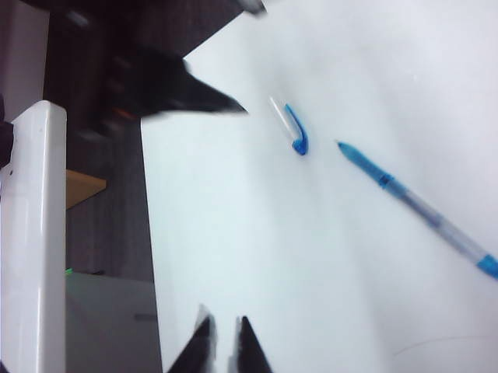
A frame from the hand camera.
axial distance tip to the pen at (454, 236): 110 millimeters
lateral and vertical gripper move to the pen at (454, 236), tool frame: 129 millimeters right; 59 millimeters down
